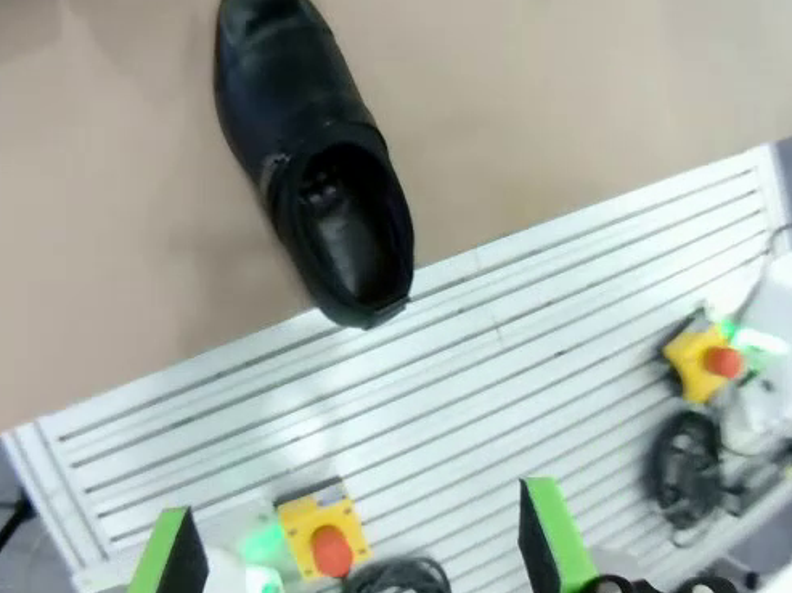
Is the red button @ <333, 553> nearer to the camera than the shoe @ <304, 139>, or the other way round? the shoe
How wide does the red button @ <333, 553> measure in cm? 3.7 cm
